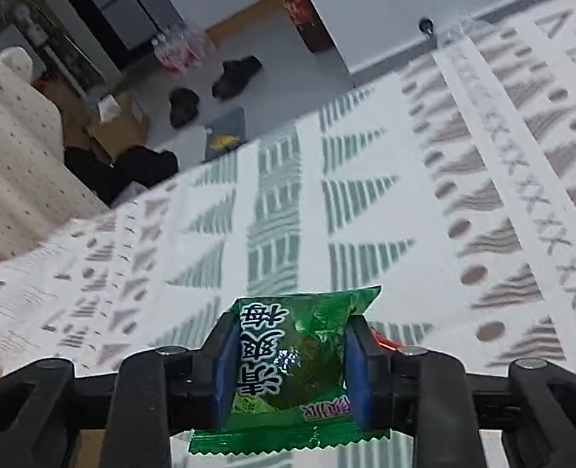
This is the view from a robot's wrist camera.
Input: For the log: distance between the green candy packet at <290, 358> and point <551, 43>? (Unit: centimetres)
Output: The direct distance between the green candy packet at <290, 358> and point <551, 43> works out to 47.2 cm.
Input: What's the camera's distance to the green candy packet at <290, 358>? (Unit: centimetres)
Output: Looking through the camera, the green candy packet at <290, 358> is about 12.9 cm away.
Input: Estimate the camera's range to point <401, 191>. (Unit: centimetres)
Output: Judging by eye, point <401, 191> is 45.8 cm from the camera.
